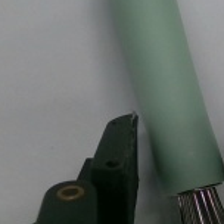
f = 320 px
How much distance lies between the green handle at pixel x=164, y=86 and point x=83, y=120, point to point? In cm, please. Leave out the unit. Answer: 3.9
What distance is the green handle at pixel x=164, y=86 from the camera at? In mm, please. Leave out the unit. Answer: 105
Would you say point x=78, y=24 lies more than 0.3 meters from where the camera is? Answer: No
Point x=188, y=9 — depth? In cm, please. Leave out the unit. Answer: 13.5
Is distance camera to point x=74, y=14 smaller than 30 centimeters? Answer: Yes
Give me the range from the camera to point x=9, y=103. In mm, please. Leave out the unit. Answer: 133
